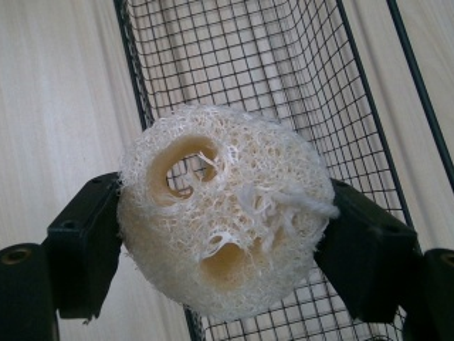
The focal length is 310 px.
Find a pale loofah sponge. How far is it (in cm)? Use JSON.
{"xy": [220, 240], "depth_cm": 8.2}
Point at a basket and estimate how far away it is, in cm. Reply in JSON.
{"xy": [258, 56], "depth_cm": 28.2}
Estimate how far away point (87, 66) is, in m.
0.291
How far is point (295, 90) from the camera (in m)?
0.277
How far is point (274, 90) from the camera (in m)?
0.278
